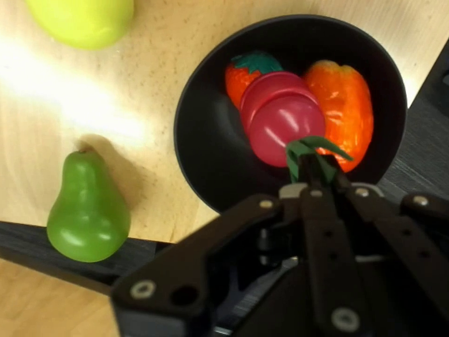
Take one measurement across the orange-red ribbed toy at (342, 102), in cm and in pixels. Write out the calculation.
Physical size ≈ 7.7 cm
Endpoints: (327, 60), (363, 157)
Apparent size = √((363 − 327)² + (157 − 60)²) = 103 px
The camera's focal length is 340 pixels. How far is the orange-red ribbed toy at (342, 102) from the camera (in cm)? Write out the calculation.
Depth = focal length × physical size / apparent size = 340 × 7.7 / 103 = 25.4 cm
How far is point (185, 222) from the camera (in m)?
0.364
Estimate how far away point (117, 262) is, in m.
1.546
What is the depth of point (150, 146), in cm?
31.0
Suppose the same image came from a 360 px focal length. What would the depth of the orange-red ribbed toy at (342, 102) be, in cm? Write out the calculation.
Depth = focal length × physical size / apparent size = 360 × 7.7 / 103 = 26.9 cm
